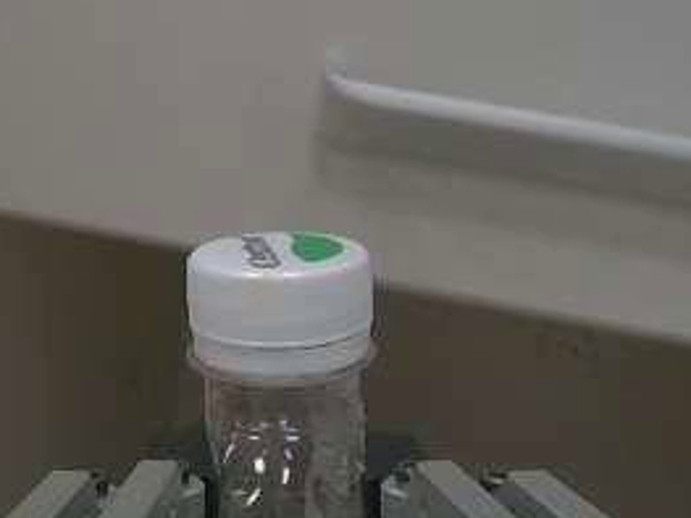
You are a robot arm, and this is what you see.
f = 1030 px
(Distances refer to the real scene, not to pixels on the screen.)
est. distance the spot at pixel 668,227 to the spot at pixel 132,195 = 18 centimetres
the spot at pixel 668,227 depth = 34 centimetres
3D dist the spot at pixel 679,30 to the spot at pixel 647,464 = 68 centimetres
